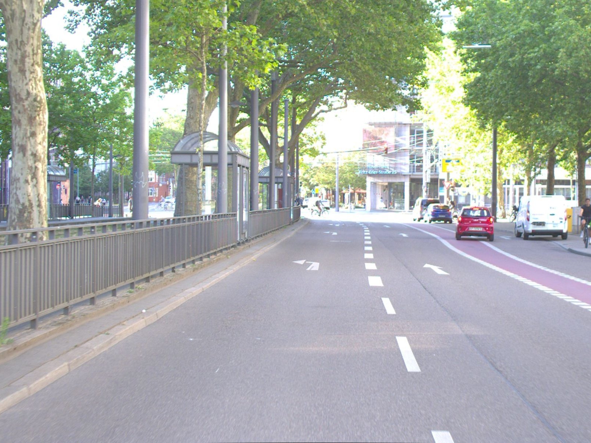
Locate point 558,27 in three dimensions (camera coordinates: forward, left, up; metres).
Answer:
(57.90, -12.05, 8.86)

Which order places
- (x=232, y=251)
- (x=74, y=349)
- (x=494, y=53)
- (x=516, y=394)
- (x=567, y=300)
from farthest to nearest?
(x=494, y=53)
(x=232, y=251)
(x=567, y=300)
(x=74, y=349)
(x=516, y=394)

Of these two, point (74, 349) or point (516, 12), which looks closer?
point (74, 349)

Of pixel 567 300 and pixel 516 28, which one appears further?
pixel 516 28

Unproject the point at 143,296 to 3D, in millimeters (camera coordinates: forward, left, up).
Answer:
(17334, 2082, -1024)

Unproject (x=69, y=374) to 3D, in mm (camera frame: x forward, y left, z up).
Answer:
(10715, 1911, -1288)

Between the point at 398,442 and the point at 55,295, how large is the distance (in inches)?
202

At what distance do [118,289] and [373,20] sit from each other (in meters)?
30.2

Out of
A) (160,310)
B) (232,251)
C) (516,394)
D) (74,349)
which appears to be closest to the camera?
(516,394)

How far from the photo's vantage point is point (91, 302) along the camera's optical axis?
14263mm

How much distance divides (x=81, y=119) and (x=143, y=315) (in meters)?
58.2

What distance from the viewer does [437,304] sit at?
65.6 feet

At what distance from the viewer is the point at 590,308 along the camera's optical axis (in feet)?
65.5

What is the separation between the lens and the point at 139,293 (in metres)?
18.1

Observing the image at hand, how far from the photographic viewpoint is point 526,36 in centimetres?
6067

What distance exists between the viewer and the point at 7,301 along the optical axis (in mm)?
10822

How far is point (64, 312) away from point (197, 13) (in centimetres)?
2108

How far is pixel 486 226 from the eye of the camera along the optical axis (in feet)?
177

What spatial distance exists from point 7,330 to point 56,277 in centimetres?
181

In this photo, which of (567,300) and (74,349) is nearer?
(74,349)

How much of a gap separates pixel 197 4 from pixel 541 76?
34.3m

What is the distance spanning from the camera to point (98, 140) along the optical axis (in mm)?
74004

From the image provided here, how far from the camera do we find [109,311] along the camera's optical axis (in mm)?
15165
